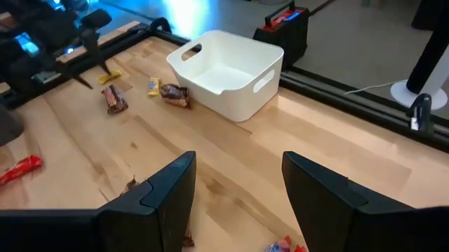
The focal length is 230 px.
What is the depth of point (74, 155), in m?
0.409
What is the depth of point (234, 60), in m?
0.494
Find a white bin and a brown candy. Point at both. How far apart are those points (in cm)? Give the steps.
White bin: pixel (229, 73), depth ~ 49.9 cm
Brown candy: pixel (173, 93), depth ~ 44.6 cm
Gap in the image plane ~ 12.2 cm
Depth gap = 49.9 - 44.6 = 5.3 cm
Distance = sqrt(gap in the image plane**2 + depth gap**2) = sqrt(12.2**2 + 5.3**2) = 13.3 cm
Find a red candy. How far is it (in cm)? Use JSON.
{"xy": [30, 163], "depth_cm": 39.5}
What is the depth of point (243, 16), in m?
2.695
